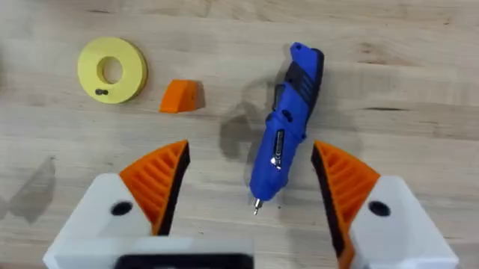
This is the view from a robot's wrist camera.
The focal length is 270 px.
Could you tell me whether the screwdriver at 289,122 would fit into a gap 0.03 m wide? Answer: No
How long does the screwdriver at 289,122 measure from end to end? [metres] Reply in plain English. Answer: Roughly 0.205 m at its longest.
